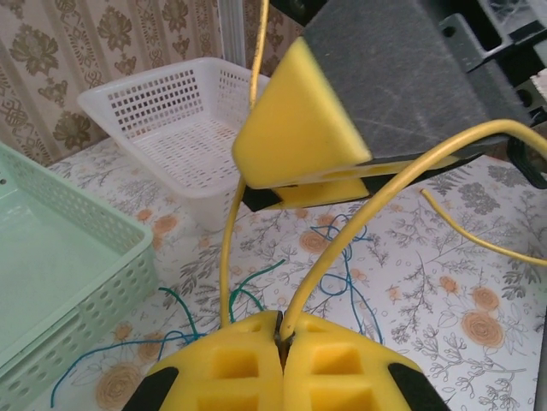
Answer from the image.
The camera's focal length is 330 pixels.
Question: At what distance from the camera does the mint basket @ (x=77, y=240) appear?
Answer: 0.425 meters

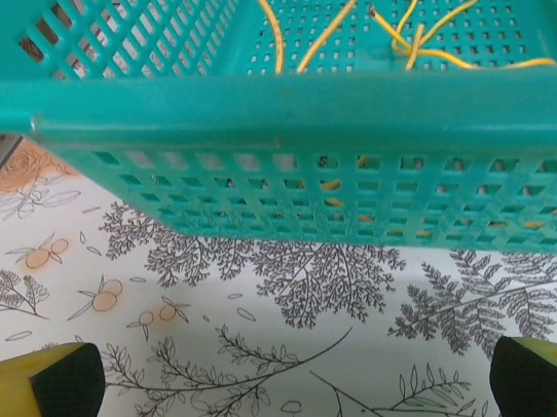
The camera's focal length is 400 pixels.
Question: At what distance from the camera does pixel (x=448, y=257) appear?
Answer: 0.161 meters

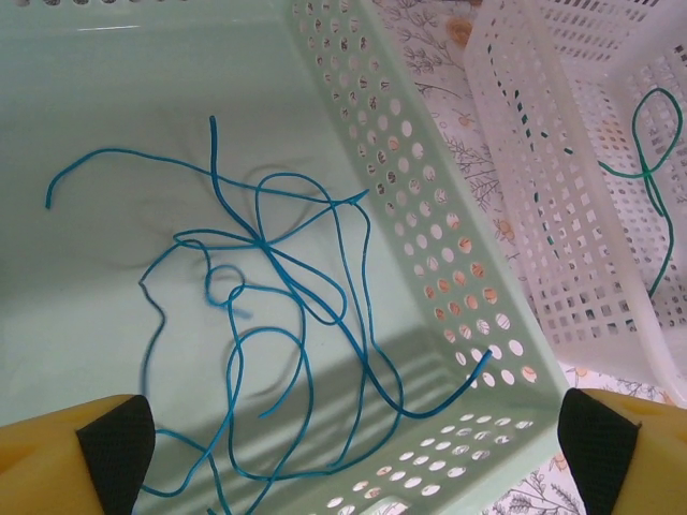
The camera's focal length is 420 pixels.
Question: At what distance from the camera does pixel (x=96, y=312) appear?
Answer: 0.212 meters

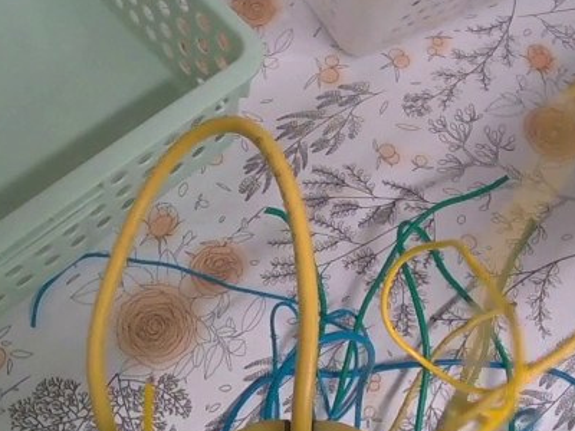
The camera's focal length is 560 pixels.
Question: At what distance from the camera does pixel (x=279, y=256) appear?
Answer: 0.296 meters

